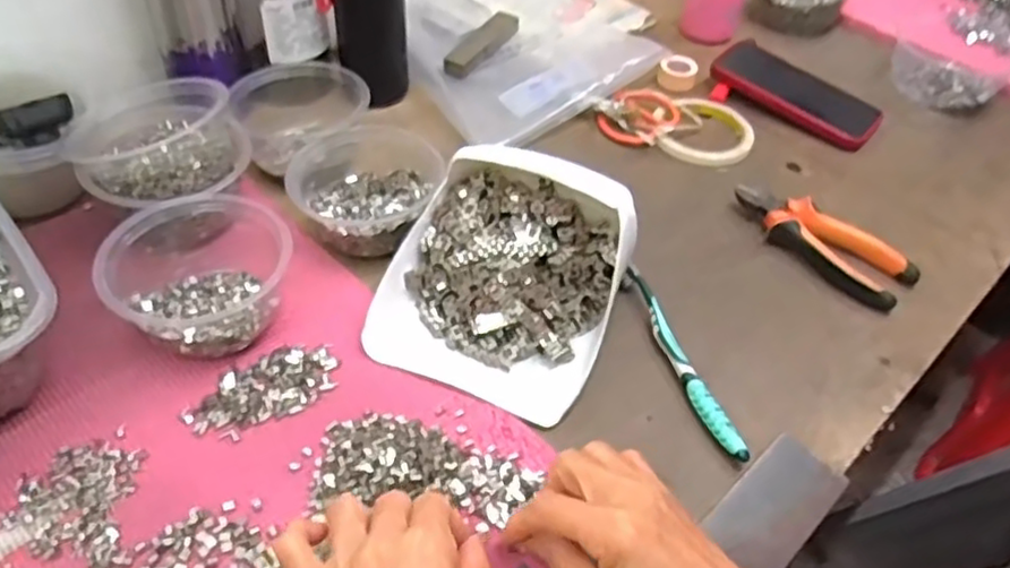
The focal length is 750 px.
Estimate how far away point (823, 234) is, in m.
0.60
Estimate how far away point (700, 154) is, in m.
0.72
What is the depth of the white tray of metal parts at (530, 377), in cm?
51.7
